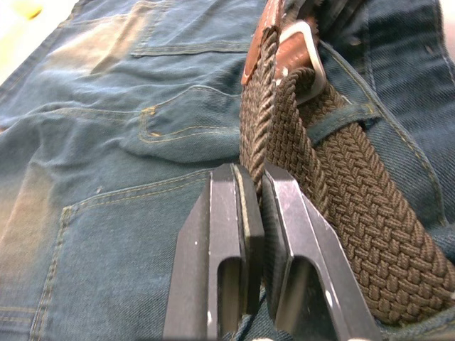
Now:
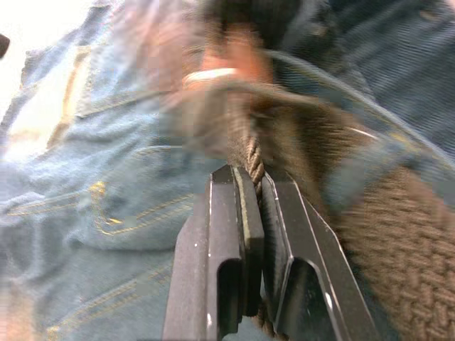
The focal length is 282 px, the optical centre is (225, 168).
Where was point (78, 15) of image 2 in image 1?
out of view
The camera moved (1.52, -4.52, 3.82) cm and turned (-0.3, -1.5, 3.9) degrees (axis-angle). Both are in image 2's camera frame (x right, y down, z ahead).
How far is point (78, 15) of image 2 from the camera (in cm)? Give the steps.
Same point in image 1: out of view, so can't triangulate
Depth by eye: about 38.3 cm
